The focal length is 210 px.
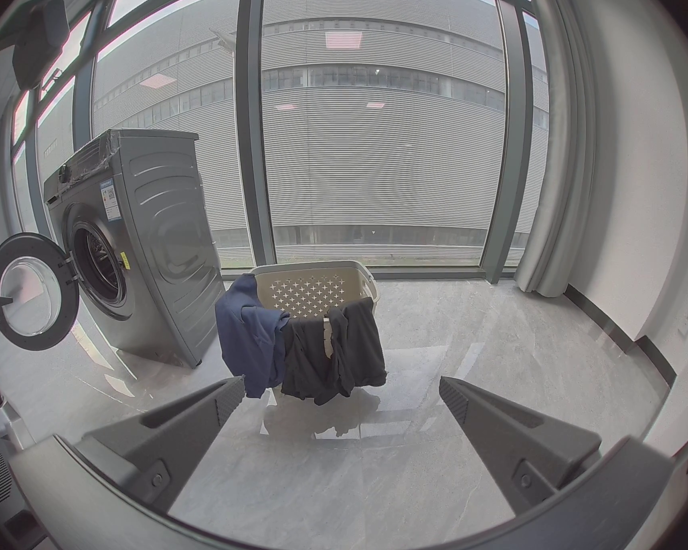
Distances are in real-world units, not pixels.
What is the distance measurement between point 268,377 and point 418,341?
24.69 inches

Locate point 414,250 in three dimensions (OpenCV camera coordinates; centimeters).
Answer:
(45.9, -16.0, 130.8)

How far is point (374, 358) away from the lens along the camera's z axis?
0.532 m

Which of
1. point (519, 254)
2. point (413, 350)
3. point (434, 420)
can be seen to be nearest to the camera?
point (434, 420)

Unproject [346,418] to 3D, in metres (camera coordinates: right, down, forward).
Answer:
(0.011, 0.434, 0.553)

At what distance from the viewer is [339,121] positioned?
3.044 feet

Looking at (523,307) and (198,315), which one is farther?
(523,307)

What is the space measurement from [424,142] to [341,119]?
465mm

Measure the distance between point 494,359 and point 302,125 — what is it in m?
1.422

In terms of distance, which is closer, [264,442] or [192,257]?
[264,442]

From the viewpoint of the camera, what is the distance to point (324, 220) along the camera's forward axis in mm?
1200

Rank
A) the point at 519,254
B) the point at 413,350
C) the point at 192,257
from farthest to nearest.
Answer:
the point at 519,254, the point at 413,350, the point at 192,257

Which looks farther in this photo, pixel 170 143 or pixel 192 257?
pixel 192 257

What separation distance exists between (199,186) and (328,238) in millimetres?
759

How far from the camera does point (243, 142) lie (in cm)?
81.8

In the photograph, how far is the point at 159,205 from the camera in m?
0.480

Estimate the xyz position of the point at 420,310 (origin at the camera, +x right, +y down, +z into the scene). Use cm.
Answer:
(39.3, 18.0, 102.5)

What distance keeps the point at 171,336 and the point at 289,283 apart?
1.485 ft

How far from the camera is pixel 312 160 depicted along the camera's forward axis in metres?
1.026

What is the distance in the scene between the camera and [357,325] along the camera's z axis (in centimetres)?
47.9

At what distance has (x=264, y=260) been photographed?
1.123 metres

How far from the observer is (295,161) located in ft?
3.365

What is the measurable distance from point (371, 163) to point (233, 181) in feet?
2.541
